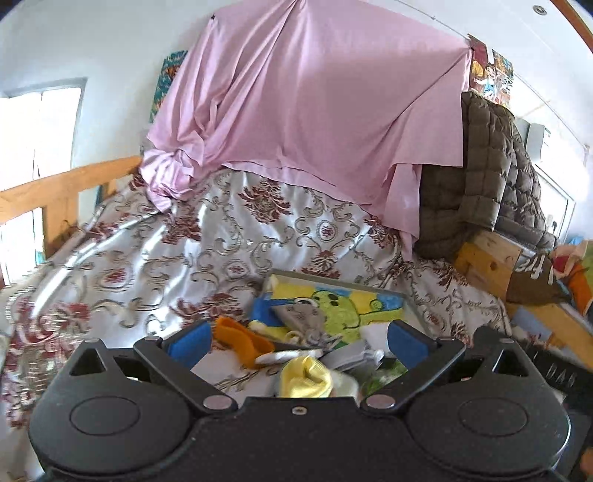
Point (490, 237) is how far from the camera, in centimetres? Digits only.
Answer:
73.2
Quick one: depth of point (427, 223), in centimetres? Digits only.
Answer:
87.1
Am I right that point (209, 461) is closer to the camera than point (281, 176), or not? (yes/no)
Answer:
Yes.
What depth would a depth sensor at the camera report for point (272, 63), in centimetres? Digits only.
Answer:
95.1
